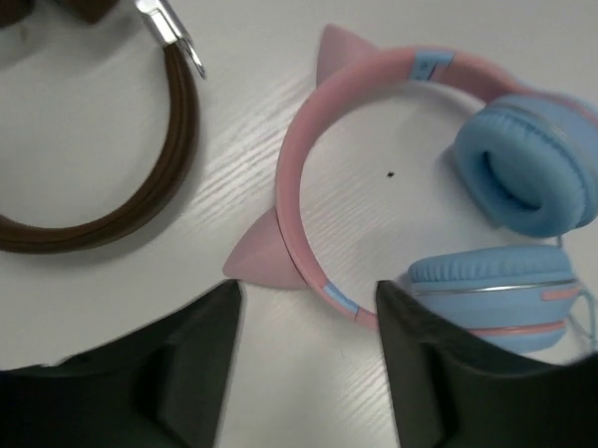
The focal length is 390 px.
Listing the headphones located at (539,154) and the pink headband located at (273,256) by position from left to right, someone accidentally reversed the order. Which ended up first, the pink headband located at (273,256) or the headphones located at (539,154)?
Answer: the headphones
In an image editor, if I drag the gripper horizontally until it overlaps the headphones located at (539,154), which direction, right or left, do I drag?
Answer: right
